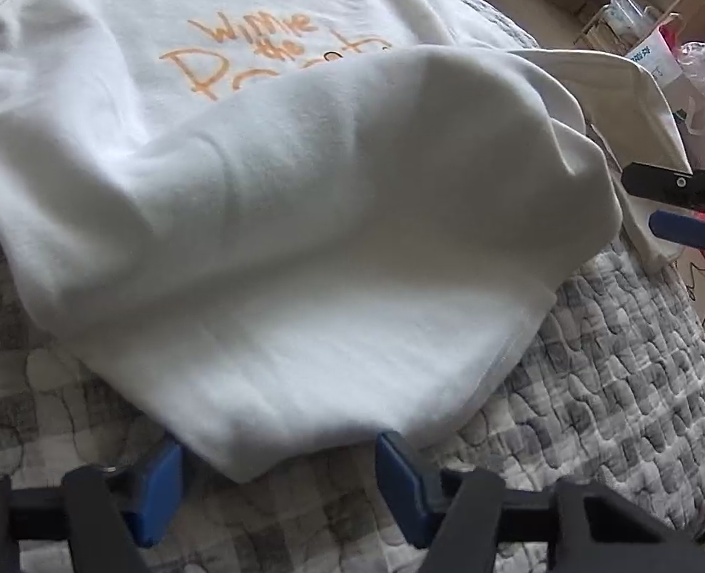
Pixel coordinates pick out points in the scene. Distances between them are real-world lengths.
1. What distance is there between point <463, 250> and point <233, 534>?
About 14.8cm apart.
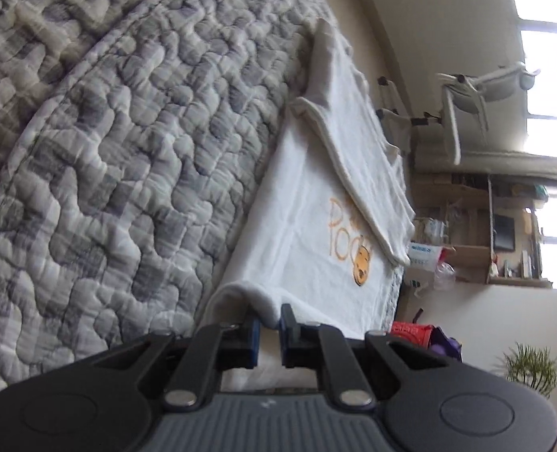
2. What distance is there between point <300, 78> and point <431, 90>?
About 217.2cm apart.
